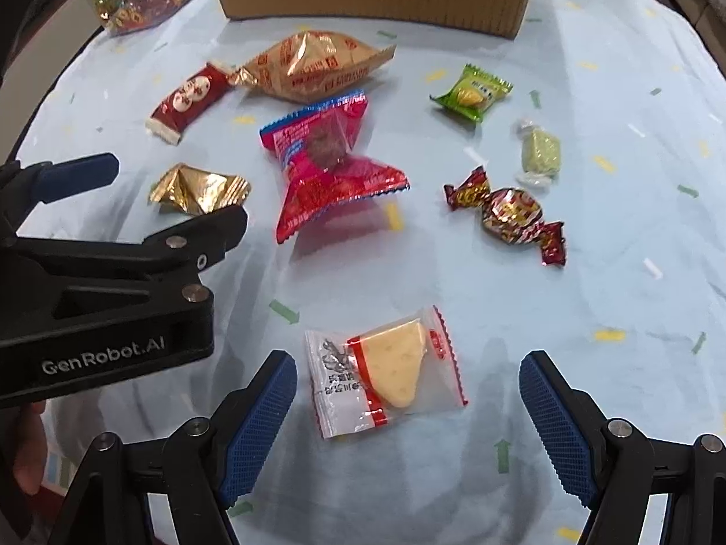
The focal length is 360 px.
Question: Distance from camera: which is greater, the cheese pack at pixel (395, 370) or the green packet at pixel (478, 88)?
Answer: The green packet.

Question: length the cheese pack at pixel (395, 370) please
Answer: Around 5.7 centimeters.

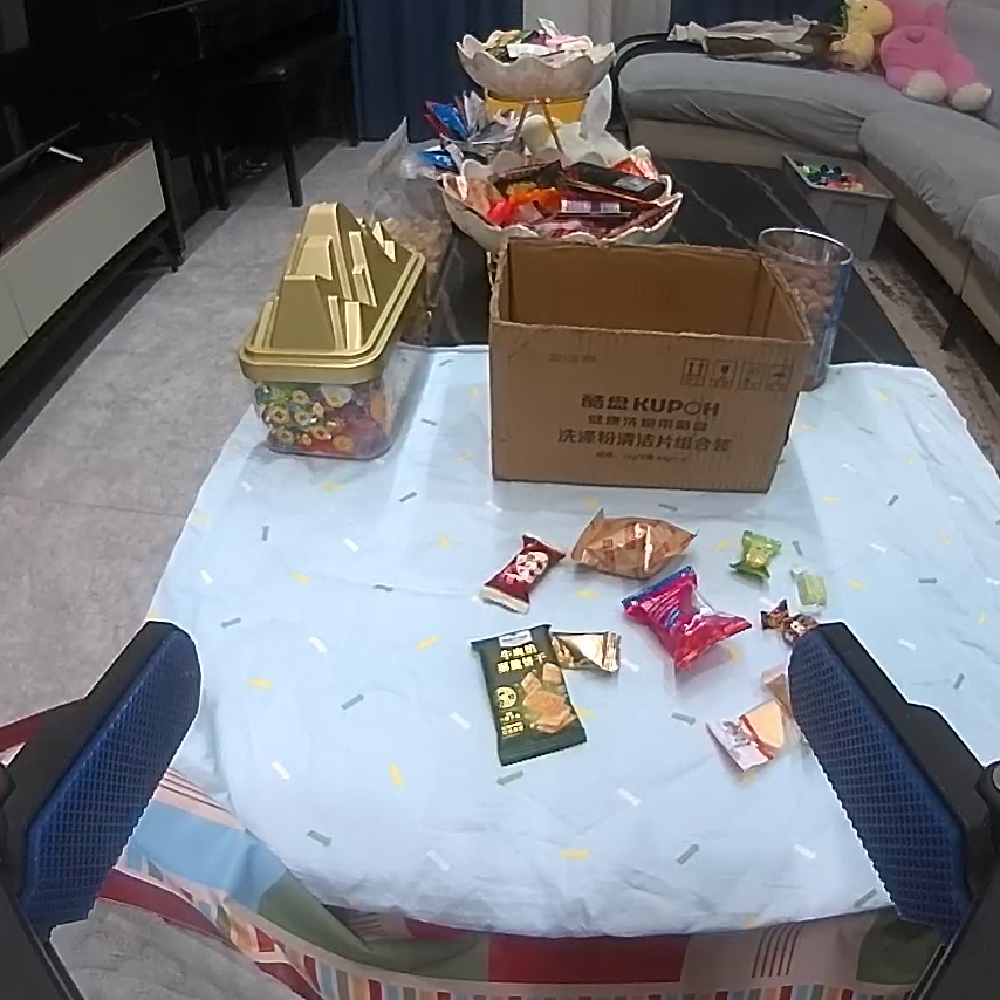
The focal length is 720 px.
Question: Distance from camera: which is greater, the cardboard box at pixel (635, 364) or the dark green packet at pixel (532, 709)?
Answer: The cardboard box.

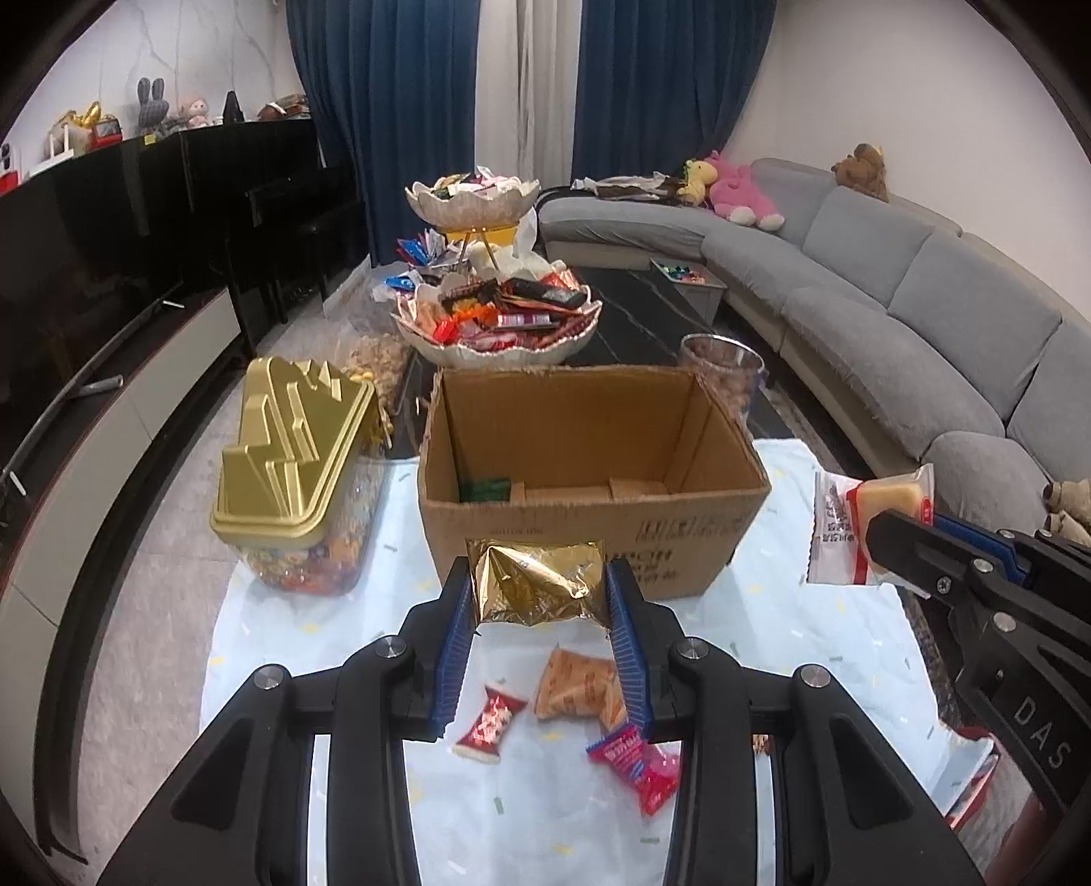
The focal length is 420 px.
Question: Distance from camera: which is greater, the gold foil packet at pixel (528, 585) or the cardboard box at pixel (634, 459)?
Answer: The cardboard box.

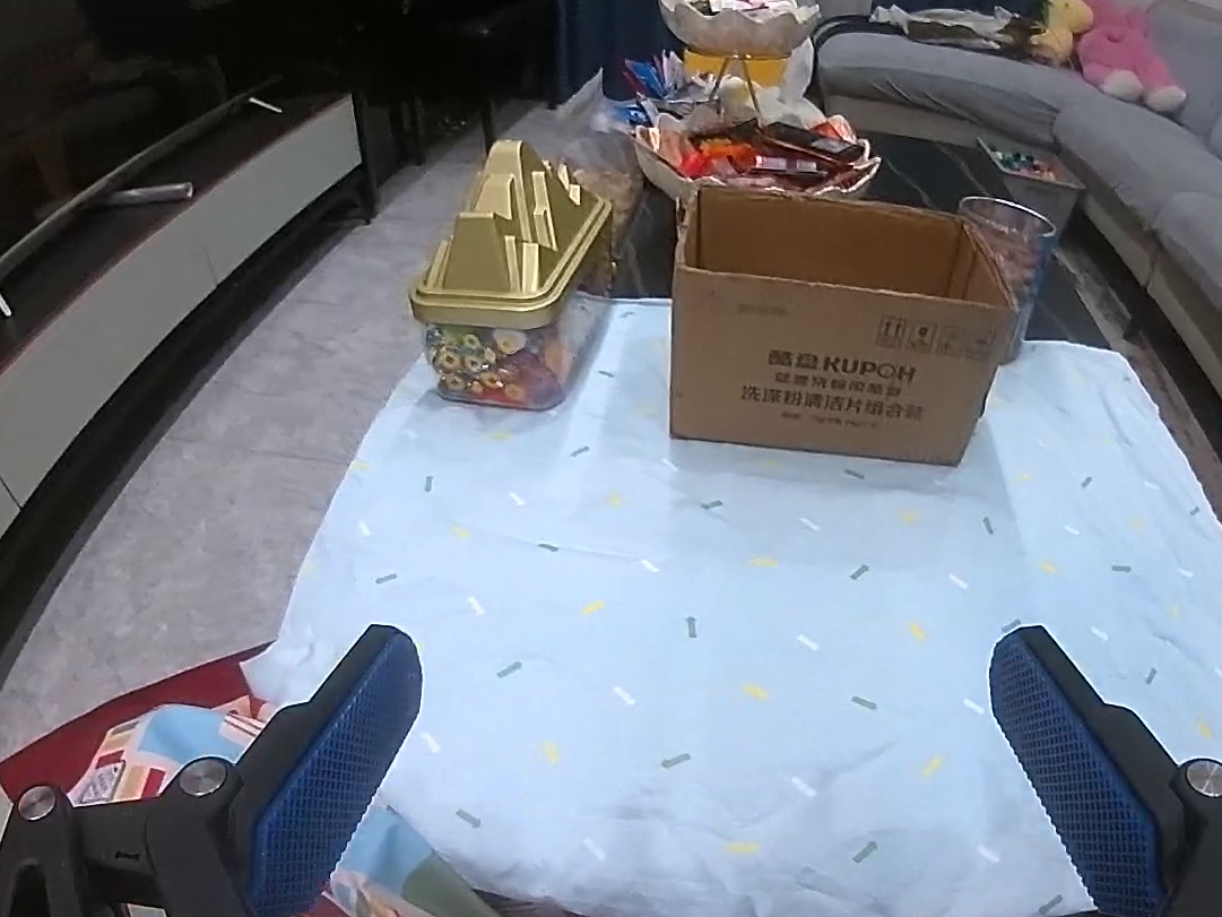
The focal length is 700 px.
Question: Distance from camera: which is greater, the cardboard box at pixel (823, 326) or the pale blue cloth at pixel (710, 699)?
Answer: The cardboard box.

